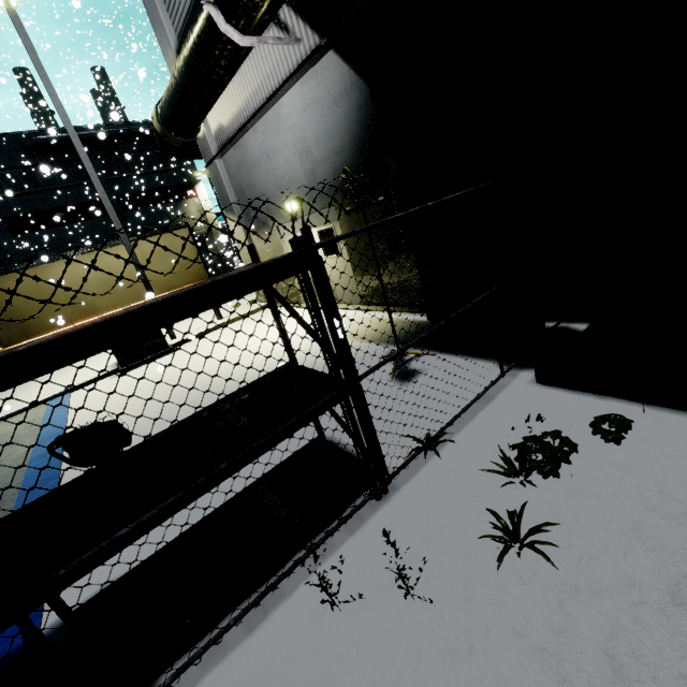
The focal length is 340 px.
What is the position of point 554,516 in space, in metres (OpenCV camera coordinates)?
(1.43, 1.18, 2.34)

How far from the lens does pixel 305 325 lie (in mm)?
3020

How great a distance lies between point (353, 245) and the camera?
8023mm

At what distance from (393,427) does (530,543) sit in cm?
175

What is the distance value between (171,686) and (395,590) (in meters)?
1.42

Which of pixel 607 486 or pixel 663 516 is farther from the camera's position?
pixel 607 486

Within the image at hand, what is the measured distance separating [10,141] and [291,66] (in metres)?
32.7

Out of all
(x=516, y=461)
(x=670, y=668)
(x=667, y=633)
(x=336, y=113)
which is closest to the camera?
(x=670, y=668)

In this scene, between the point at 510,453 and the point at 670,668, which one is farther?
the point at 510,453

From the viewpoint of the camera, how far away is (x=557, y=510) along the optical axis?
238cm

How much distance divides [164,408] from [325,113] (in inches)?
258

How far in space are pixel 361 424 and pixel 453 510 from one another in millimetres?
948

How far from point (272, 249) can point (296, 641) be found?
10.5 m

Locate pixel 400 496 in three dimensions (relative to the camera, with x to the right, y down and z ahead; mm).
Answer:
(479, 1276, 2865)

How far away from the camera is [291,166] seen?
28.0ft

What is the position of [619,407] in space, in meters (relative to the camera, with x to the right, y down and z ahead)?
(2.49, 0.57, 3.09)

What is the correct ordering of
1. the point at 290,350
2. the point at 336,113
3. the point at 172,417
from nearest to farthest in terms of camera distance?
the point at 290,350
the point at 172,417
the point at 336,113

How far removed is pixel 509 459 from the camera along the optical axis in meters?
2.79

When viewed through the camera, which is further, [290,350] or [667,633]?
[290,350]

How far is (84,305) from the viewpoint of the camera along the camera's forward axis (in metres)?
13.3

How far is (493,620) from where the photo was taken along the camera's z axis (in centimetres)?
190

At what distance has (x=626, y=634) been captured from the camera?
1688 millimetres

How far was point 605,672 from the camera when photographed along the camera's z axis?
159 centimetres
